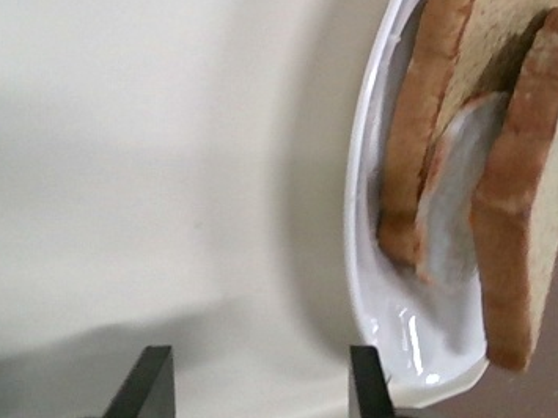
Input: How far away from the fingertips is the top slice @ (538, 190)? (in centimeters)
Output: Something like 12.9 centimeters.
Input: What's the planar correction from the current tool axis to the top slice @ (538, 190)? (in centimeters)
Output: The gripper should go 10.1 centimeters to the right and 4.0 centimeters up.
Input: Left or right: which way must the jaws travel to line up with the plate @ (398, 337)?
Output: Right, judging by the image.
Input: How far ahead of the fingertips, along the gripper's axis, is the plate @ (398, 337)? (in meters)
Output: Looks like 0.095 meters.
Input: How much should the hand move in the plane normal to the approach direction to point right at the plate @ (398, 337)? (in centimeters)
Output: The alignment correction needed for the plate @ (398, 337) in the gripper's own frame is 5.3 centimeters to the right and 2.7 centimeters down.
